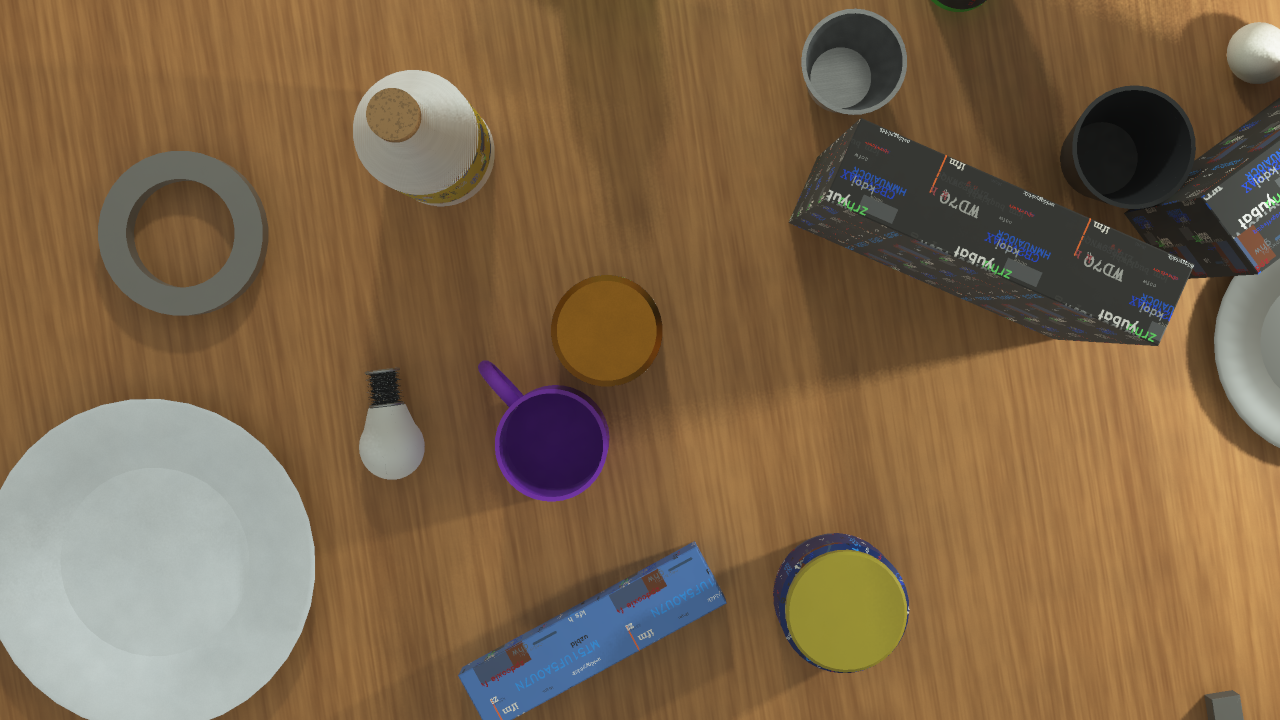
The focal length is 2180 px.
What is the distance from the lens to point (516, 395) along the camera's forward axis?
58.33 inches

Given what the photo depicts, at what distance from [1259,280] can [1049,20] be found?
23.6cm

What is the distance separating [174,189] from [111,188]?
0.046 meters

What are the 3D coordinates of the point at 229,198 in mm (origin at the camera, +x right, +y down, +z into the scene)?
(-287, -113, 1521)

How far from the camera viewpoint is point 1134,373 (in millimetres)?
1546

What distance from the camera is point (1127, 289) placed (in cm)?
123.2

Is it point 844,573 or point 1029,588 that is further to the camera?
point 1029,588

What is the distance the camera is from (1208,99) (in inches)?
60.70

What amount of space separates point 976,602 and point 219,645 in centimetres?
53.9

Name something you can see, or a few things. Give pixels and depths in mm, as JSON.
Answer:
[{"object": "cup", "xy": [1129, 148], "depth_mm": 1539}, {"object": "mug", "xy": [548, 438], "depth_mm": 1544}]

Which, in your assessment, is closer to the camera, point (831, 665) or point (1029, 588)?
point (831, 665)

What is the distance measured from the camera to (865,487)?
5.079ft

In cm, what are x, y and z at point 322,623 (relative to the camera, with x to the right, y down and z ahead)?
(-22.6, 18.8, 155.1)

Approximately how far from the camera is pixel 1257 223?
132.9cm

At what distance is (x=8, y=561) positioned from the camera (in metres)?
1.533

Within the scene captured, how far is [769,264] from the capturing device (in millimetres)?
1545

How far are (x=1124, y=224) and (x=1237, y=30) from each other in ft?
0.520
